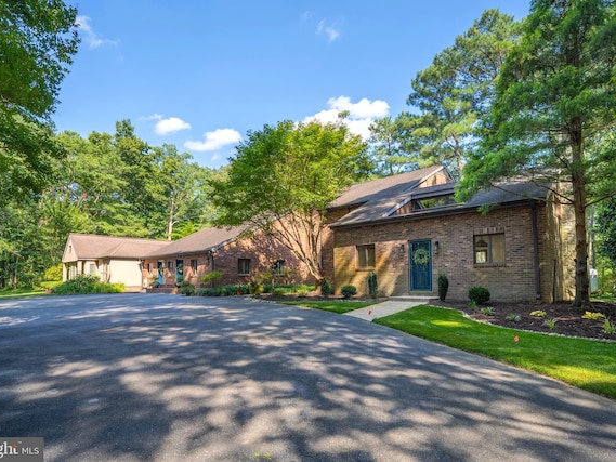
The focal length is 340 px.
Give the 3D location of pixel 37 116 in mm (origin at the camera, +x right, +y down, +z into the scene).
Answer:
(-7140, -3030, 9253)

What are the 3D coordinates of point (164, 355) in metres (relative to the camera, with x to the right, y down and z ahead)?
(-2.48, 2.15, 6.01)

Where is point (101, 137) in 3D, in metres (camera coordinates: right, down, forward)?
(-25.75, -11.61, 43.52)

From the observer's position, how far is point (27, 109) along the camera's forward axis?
8710 mm

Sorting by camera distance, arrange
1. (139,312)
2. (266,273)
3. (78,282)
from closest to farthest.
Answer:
(139,312) → (266,273) → (78,282)

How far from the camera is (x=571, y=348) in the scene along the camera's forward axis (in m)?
6.22

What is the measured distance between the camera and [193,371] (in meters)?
5.04

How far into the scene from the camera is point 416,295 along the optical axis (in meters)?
14.7

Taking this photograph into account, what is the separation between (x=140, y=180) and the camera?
43511 mm

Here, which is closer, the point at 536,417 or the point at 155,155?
the point at 536,417

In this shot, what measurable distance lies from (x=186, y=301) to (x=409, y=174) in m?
15.2

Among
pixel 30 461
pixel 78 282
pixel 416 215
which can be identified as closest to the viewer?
pixel 30 461

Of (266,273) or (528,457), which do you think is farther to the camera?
(266,273)

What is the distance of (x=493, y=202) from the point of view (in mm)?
12771

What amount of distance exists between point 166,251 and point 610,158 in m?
27.5

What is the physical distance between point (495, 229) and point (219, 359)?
11.5 metres

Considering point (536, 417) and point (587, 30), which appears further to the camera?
point (587, 30)

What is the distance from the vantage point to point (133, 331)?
837cm

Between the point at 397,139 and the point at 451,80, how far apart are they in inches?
287

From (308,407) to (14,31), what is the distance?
10.1 metres

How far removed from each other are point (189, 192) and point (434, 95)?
31780mm

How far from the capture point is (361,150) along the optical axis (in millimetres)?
16450

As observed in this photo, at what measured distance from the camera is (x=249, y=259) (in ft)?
80.3
